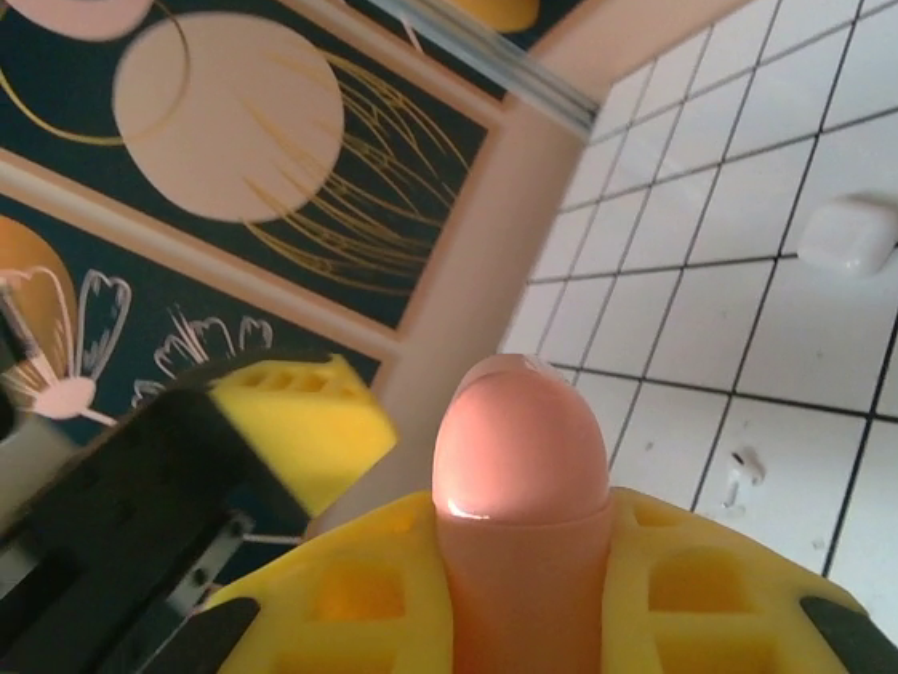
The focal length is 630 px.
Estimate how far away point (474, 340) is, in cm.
85.0
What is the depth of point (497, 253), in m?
0.874
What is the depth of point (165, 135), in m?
0.724
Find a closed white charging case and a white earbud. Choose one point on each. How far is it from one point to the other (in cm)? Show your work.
Closed white charging case: pixel (852, 237), depth ≈ 36.2 cm
White earbud: pixel (740, 476), depth ≈ 37.7 cm
Gap in the image plane ≈ 15.4 cm
Depth gap = 37.7 - 36.2 = 1.5 cm
Total distance = √(gap in the image plane² + depth gap²) = √(15.4² + 1.5²) = 15.5 cm
